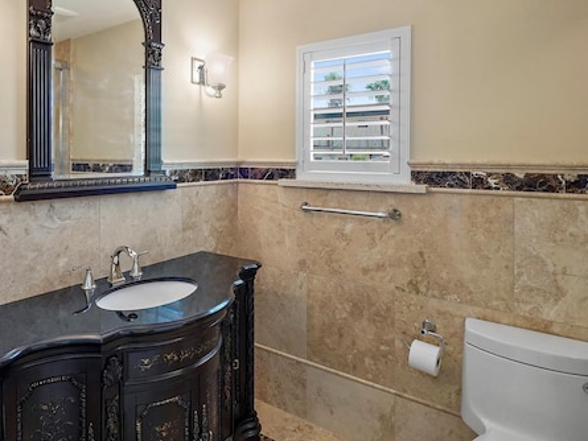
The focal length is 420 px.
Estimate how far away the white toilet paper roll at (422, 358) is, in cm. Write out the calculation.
Edges: (408, 352), (440, 362)
Actual span ≈ 14.9 cm
Span in the image = √((440 - 408)² + (362 - 352)²) = 34 px
Distance from the camera = focal length × actual span / span in the image = 420 × 14.9 / 34 = 184.1 cm
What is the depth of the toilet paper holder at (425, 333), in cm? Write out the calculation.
Edges: (403, 339), (445, 337)
Actual span ≈ 19.4 cm
Span in the image = √((445 - 403)² + (339 - 337)²) = 42 px
Distance from the camera = focal length × actual span / span in the image = 420 × 19.4 / 42 = 194.0 cm
